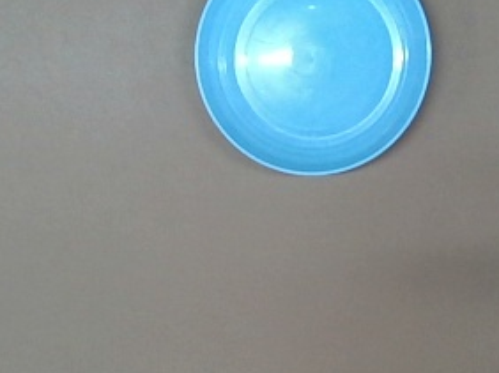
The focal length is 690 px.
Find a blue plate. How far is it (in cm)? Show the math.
Position in the image: (315, 38)
Opposite edges: (197, 54), (430, 54)
Apparent size = 430 − 197 = 233 px
Actual size ≈ 19.8 cm
Depth = focal length × actual size / apparent size = 690 × 19.8 / 233 = 58.6 cm
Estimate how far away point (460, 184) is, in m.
0.61
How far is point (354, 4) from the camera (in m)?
0.59
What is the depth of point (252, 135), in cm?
60.2
